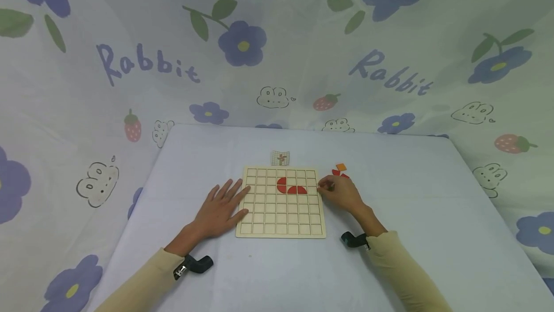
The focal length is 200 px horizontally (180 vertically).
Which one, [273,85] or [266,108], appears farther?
[266,108]

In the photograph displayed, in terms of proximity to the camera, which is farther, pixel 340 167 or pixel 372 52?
pixel 340 167

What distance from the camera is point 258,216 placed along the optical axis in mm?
524

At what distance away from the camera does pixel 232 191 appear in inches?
21.83

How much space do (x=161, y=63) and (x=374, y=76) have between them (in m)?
0.532

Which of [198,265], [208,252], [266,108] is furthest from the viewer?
[266,108]

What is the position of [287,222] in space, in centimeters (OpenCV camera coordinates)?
(2.6, 18.7, 52.0)

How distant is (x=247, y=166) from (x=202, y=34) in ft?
1.232

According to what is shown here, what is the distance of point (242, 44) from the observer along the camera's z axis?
45.1 centimetres

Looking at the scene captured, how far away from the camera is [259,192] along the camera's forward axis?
0.566 metres

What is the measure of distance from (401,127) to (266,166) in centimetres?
49.8

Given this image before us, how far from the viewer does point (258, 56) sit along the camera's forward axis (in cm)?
47.9

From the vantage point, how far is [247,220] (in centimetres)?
51.3

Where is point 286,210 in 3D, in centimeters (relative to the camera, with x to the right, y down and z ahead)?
(2.6, 15.9, 53.9)

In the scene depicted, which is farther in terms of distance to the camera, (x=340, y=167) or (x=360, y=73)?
(x=340, y=167)

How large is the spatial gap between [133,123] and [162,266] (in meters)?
0.356

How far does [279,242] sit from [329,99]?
449mm

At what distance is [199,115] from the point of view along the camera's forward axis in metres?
0.656

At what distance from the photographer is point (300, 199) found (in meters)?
0.557

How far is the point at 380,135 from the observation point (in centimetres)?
73.6

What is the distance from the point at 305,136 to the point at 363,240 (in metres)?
0.391

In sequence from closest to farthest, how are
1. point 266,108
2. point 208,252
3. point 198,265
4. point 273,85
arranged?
point 198,265
point 208,252
point 273,85
point 266,108

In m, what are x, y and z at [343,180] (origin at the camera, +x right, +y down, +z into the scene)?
(0.171, 0.069, 0.521)
